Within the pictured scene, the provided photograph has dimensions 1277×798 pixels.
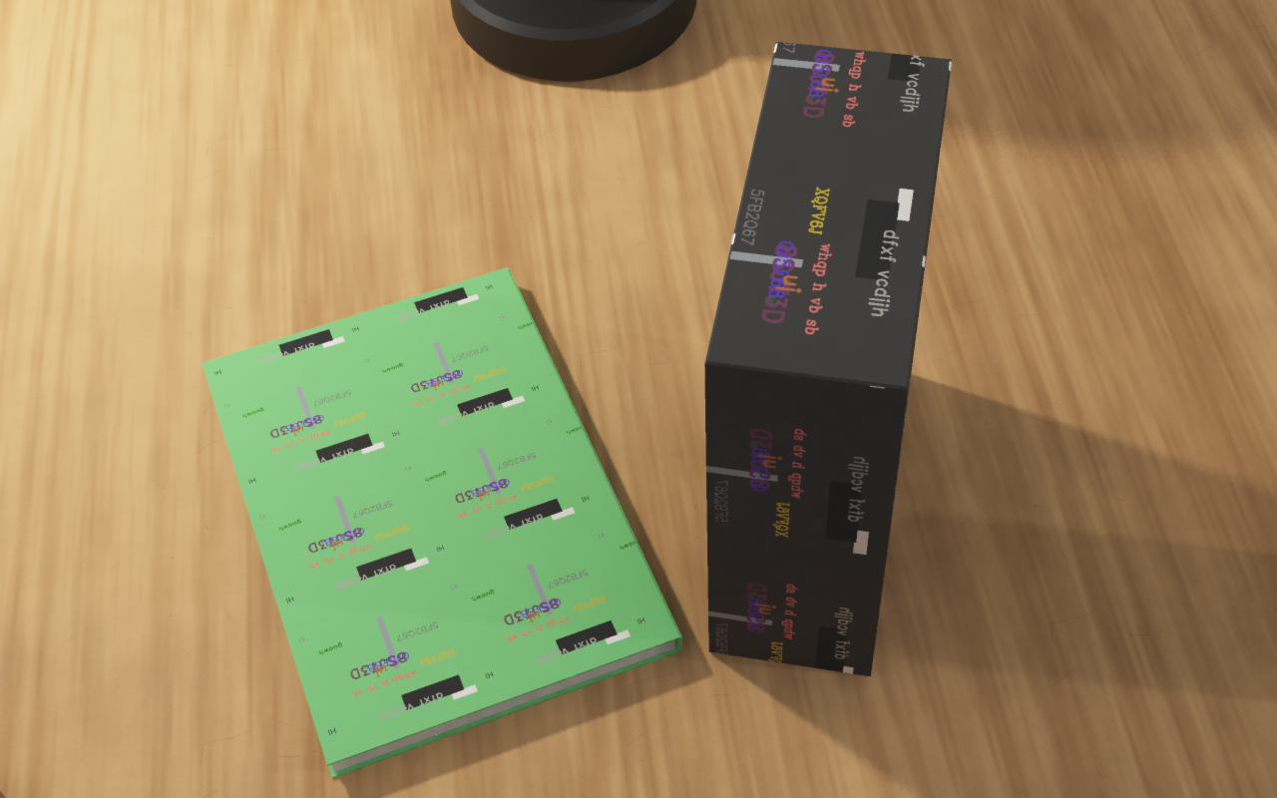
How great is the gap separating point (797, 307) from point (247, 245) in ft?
1.22

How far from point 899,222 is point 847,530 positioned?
110 millimetres

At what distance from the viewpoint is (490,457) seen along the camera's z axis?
77.7cm

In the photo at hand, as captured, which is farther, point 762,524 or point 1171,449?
point 1171,449

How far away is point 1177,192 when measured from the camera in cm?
87.3

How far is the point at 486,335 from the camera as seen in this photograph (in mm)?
819

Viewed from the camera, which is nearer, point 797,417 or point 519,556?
point 797,417

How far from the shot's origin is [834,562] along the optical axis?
0.66 metres

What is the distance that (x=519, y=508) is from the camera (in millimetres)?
761

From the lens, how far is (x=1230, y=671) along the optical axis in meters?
0.71

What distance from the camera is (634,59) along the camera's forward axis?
93.1cm

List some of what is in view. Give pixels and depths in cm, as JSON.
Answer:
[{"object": "book", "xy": [433, 520], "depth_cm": 75.9}]

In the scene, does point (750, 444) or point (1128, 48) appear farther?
point (1128, 48)

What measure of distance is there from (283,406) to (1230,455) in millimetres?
411

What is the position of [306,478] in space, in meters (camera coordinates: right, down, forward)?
(-0.141, 0.034, 0.774)

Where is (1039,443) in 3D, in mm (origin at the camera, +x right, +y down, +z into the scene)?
(173, 19, 786)

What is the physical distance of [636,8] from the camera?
0.92 metres

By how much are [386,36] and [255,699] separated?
1.294 ft
